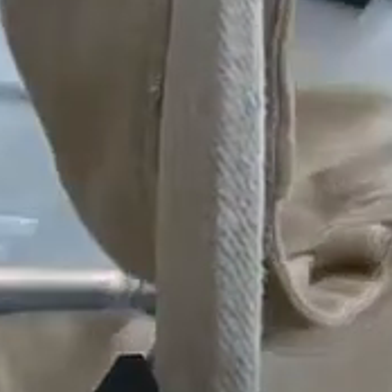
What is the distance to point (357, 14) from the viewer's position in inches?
153.21

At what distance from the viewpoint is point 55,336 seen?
1.480 ft

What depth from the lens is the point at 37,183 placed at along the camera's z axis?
1.980 metres

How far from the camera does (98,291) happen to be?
484mm

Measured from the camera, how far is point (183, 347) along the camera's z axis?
0.278 feet

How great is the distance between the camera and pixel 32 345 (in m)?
0.447

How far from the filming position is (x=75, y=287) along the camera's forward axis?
47.9cm

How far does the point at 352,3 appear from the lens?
12.905 ft

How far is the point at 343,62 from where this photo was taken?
341.4cm
